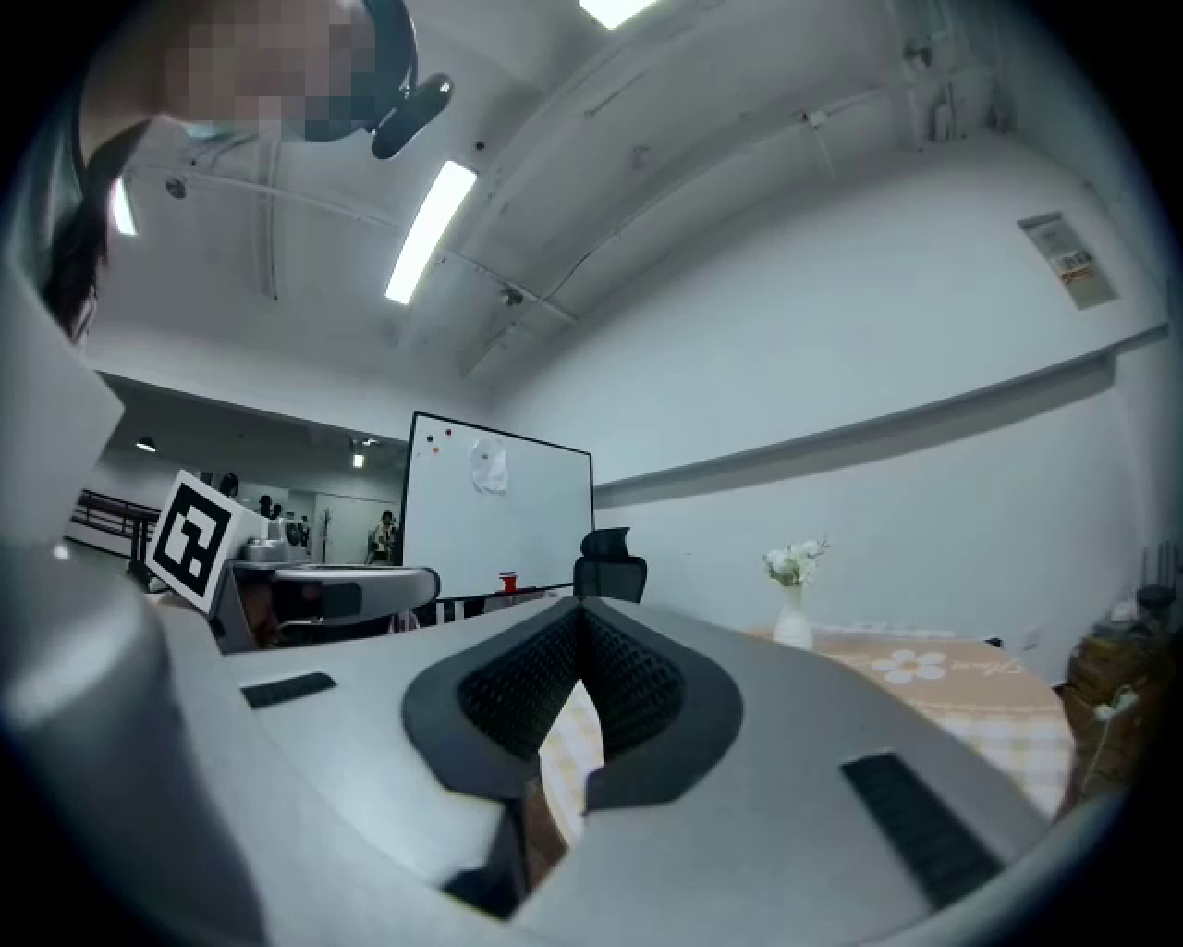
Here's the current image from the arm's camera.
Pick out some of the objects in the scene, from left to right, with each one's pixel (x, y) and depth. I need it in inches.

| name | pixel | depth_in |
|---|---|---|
| white paper sheet | [488, 454] | 57.5 |
| whiteboard | [535, 529] | 61.4 |
| black office chair | [605, 566] | 54.5 |
| white flower vase | [792, 627] | 21.1 |

